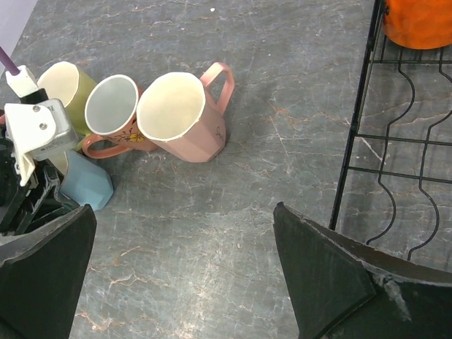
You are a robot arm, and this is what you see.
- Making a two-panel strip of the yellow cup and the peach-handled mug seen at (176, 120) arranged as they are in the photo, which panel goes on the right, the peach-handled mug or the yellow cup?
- the peach-handled mug
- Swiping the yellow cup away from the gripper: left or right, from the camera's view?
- left
